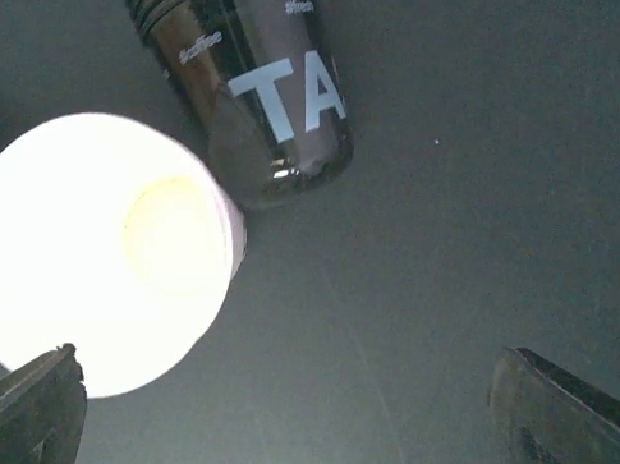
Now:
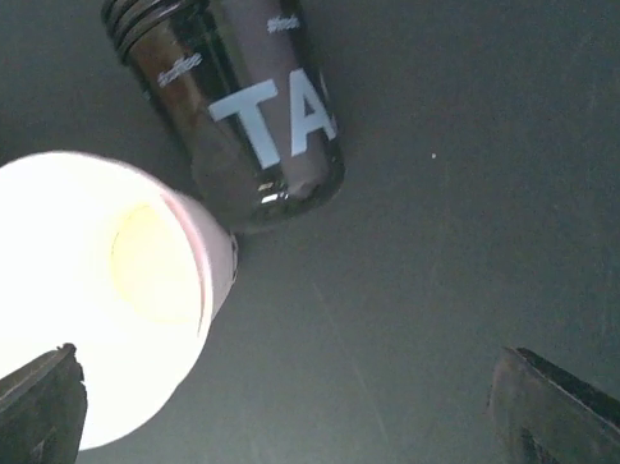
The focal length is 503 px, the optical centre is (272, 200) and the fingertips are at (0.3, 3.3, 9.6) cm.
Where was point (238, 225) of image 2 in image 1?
[250, 199]
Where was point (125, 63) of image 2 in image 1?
[146, 43]
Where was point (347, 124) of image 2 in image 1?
[354, 109]
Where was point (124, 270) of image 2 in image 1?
[137, 245]
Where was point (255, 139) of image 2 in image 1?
[270, 115]
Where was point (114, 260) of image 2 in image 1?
[127, 234]
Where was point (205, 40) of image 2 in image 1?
[224, 20]
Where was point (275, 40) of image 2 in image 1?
[292, 21]
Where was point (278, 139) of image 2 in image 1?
[292, 116]
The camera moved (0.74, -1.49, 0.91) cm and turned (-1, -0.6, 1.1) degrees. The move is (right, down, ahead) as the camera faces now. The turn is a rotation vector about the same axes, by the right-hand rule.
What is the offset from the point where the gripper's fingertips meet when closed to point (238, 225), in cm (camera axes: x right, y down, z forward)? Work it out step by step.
Same point in image 1: (250, 199)
Lens distortion: small
Corrected for the turn = (250, 199) rotated by (1, 0.6, -1.1) degrees = (255, 191)
Disparity in y = 191 - 225 = -34 px
Pixels from centre = 191 - 200 = -9 px
Depth = (focal length · move down - pixels from centre · move ahead) / disparity = (503 · (-1.49) - (-9) · 0.91) / (-34) = (-749.47 - (-8.19)) / (-34) = -741.28 / (-34) = 21.8 cm
Right of the camera = (x - centre x) · depth / focal length = (238 - 272) · 21.8 / 503 = -1.5 cm
Down from the camera = (y - centre y) · depth / focal length = (225 - 200) · 21.8 / 503 = 1.1 cm
Offset = (right, down, depth) - fingertips = (-1.5, 1.1, 21.8) - (0.3, 3.3, 9.6) = (-1.8, -2.2, 12.2) cm
Would closing now pinch that exact spot? no
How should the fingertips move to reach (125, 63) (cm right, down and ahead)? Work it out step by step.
Same point in image 1: (146, 43)
Lens distortion: small
Corrected for the turn = (146, 43) rotated by (1, 0.6, -1.1) degrees = (148, 36)
Disparity in y = 36 - 63 = -27 px
Pixels from centre = 36 - 200 = -164 px
Depth = (focal length · move down - pixels from centre · move ahead) / disparity = (503 · (-1.49) - (-164) · 0.91) / (-27) = (-749.47 - (-149.24)) / (-27) = -600.23 / (-27) = 22.2 cm
Right of the camera = (x - centre x) · depth / focal length = (125 - 272) · 22.2 / 503 = -6.5 cm
Down from the camera = (y - centre y) · depth / focal length = (63 - 200) · 22.2 / 503 = -6.0 cm
Offset = (right, down, depth) - fingertips = (-6.5, -6.0, 22.2) - (0.3, 3.3, 9.6) = (-6.8, -9.3, 12.6) cm
Would closing now pinch that exact spot? no
